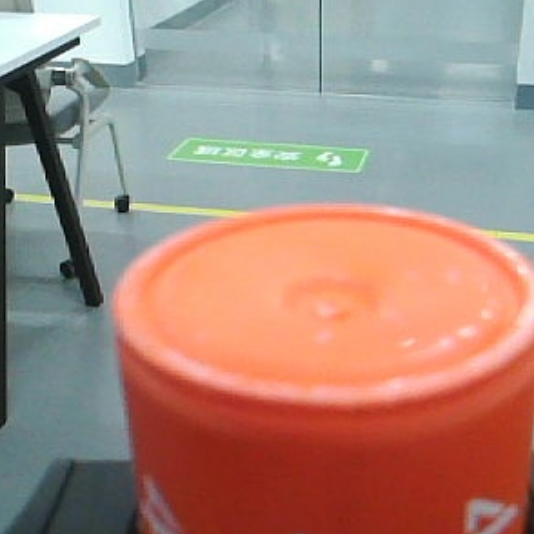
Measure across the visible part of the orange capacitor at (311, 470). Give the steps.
Real span ≈ 3.7 cm
Edge pixels: (135, 470), (531, 470)
Apparent span = 531 − 135 = 396 px
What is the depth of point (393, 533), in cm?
7.6
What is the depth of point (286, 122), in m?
3.816
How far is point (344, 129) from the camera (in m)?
3.709
